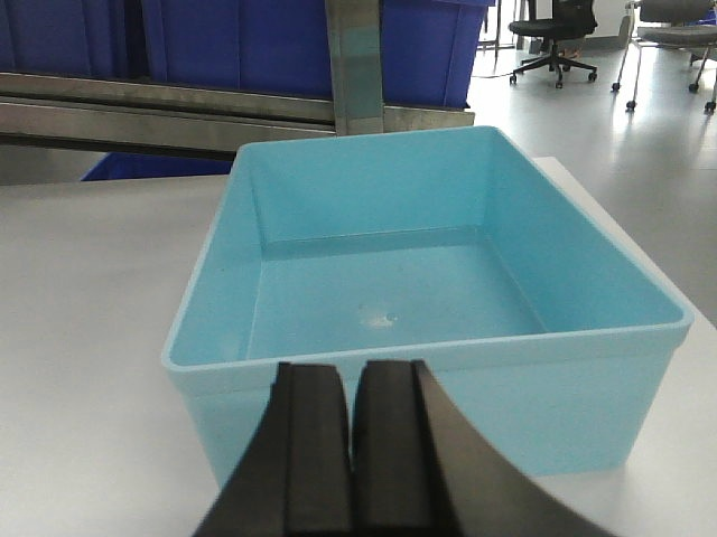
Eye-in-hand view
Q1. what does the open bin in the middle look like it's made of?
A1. it looks like it's made of smooth plastic.

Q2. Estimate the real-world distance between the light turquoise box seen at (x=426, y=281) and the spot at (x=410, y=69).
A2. 0.394 meters

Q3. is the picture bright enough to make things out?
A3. yes, it's well lit and the main things are easy to see.

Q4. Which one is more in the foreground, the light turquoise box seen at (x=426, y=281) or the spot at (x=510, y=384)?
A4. the spot at (x=510, y=384)

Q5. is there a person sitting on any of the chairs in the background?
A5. no, nobody's visible there.

